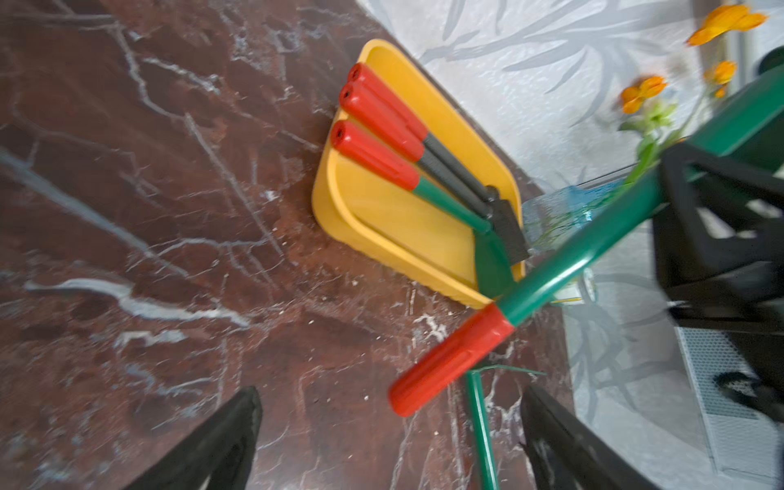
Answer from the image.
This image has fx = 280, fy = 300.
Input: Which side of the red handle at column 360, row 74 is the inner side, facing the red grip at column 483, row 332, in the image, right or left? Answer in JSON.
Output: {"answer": "right"}
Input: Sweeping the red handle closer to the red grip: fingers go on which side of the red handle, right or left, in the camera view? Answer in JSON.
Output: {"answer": "left"}
